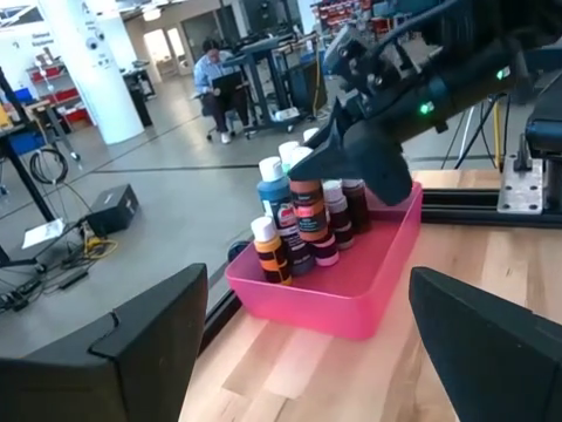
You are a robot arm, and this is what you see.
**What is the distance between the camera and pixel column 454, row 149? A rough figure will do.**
Approximately 2.8 meters

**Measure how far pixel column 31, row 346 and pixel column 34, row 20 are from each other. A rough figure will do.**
Approximately 4.9 meters

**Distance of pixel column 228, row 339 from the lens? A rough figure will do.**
Approximately 0.5 meters

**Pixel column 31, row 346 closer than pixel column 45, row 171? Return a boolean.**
True

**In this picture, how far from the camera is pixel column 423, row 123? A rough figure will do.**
Approximately 0.3 meters

